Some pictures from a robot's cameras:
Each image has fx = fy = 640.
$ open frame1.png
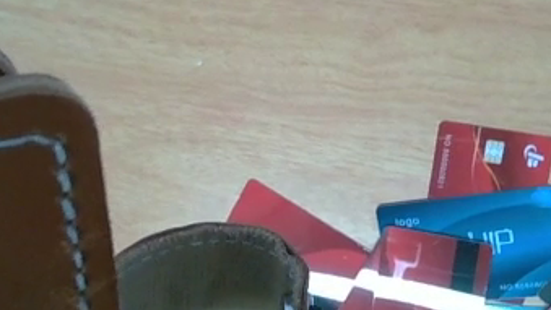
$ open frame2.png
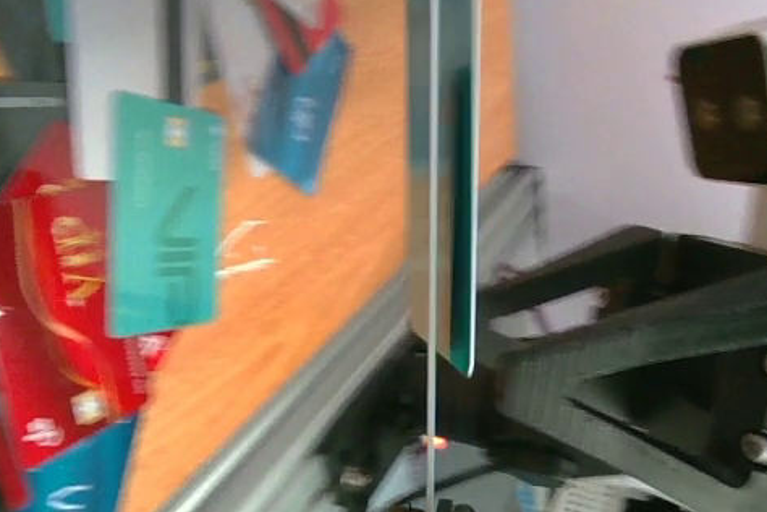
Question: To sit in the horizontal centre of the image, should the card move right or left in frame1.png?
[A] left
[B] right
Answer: A

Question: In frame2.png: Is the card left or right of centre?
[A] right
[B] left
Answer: B

